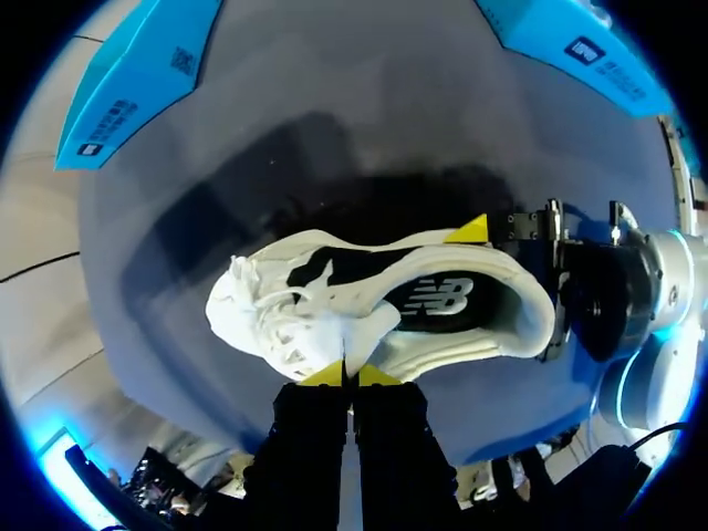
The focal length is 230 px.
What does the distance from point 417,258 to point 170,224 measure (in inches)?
12.03

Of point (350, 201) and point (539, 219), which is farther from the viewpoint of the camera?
point (350, 201)

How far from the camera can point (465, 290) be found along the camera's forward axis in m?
0.171

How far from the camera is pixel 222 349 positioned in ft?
0.885

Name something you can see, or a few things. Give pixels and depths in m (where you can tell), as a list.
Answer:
- tongue (352, 335)
- insole (437, 302): 0.177 m

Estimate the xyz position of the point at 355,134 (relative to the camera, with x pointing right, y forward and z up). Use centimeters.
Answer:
(0.3, 19.3, 12.8)

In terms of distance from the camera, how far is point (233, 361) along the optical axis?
272 mm

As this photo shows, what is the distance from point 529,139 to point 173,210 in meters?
0.436

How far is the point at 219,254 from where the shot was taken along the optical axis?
0.238m

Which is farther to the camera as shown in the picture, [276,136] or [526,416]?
[526,416]

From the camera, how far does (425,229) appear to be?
0.677 feet

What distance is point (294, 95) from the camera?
0.618 feet

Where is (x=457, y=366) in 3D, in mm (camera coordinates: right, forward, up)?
(121, 234, -110)

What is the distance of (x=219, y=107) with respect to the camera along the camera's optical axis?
0.198m

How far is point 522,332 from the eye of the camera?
11.0 centimetres

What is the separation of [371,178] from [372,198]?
0.062ft

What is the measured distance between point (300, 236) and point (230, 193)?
10.1 cm

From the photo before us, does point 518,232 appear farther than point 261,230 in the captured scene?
No
